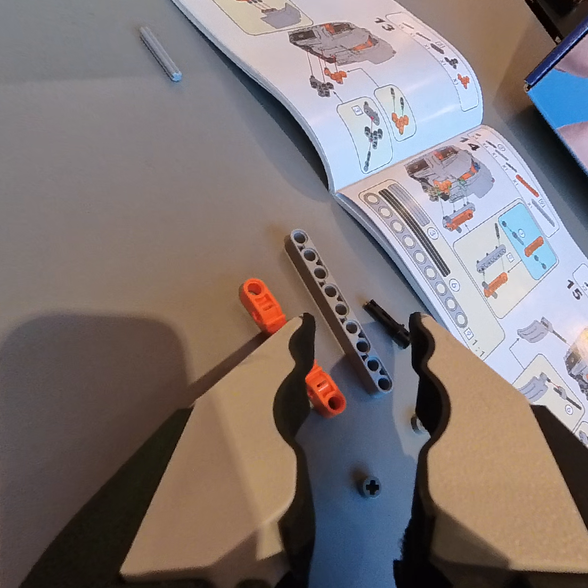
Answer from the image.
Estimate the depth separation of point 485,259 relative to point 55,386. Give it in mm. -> about 66 mm
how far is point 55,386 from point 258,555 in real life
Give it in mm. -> about 92 mm
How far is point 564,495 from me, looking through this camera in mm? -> about 62 mm
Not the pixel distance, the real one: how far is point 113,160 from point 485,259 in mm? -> about 158 mm
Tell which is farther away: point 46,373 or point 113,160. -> point 113,160
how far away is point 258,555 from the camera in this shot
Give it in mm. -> about 63 mm
